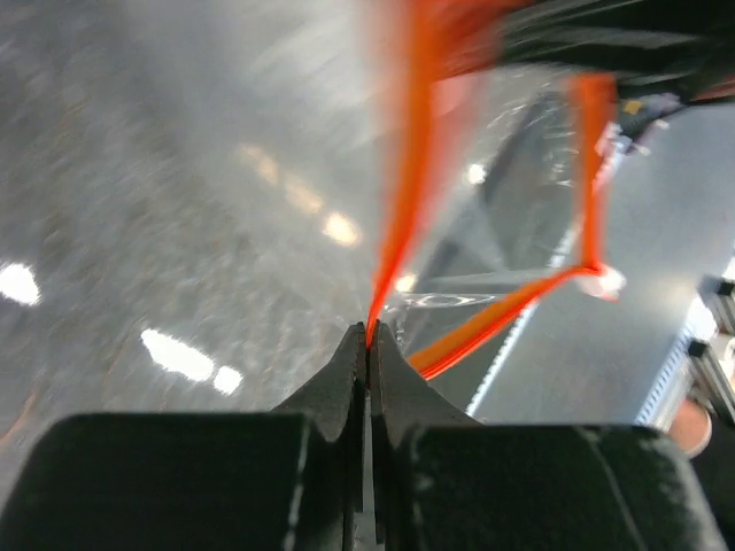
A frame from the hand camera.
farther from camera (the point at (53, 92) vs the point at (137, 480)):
The point at (53, 92).
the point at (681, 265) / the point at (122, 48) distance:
70 cm.
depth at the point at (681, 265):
63 cm.
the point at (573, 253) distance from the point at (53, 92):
46 cm.
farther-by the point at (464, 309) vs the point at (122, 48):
18 cm.
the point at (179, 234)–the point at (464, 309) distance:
25 cm.
